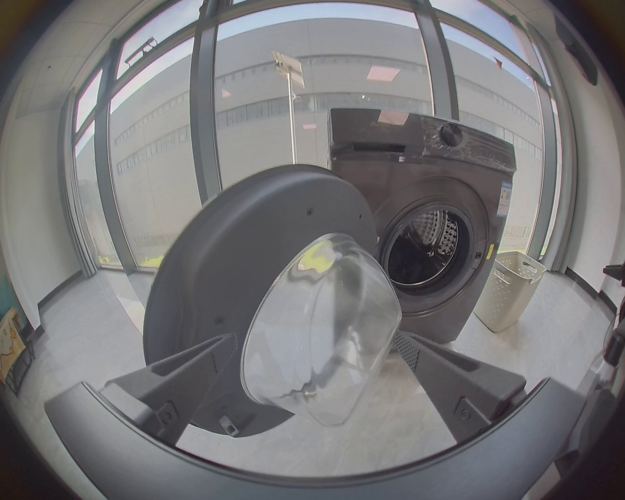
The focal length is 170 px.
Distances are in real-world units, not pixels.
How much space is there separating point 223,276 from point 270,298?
0.054 meters

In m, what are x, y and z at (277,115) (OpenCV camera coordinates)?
(-0.198, -0.775, 0.810)

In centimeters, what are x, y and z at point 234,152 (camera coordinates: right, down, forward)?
(-48.5, -60.8, 91.9)

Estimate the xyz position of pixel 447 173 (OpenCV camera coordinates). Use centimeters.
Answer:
(32.8, -18.4, 32.1)

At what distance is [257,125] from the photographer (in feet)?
2.760

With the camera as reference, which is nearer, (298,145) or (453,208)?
(453,208)

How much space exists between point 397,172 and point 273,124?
853 mm

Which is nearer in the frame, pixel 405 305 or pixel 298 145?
pixel 405 305

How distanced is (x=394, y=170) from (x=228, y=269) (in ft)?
1.251

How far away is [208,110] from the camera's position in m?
0.751

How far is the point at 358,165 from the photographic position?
1.115 ft

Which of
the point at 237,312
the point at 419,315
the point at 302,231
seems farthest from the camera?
the point at 419,315

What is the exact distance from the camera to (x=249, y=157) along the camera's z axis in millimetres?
927

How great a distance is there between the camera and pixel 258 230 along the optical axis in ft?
0.418

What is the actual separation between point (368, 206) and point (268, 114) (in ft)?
3.131

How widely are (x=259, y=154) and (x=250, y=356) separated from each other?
1.059 metres

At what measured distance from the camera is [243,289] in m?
0.127

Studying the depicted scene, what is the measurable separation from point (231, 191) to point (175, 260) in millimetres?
66

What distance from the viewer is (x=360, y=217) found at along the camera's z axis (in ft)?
0.875

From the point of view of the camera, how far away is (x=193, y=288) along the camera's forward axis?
0.318 ft

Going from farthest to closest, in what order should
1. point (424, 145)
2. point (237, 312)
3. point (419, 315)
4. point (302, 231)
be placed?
point (419, 315) > point (424, 145) > point (302, 231) > point (237, 312)

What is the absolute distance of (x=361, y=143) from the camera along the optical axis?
0.311 metres

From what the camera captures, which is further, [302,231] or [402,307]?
[402,307]
